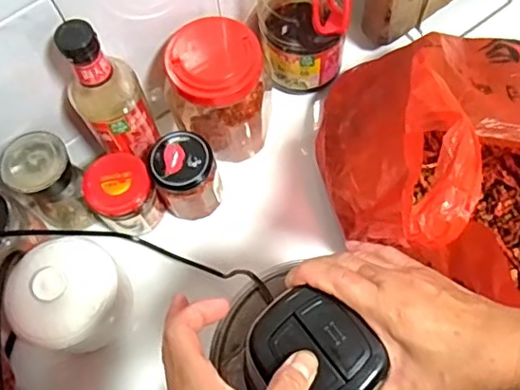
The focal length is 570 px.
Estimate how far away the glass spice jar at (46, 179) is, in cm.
58.2
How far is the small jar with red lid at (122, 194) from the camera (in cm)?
59.3
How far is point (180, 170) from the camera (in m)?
0.571
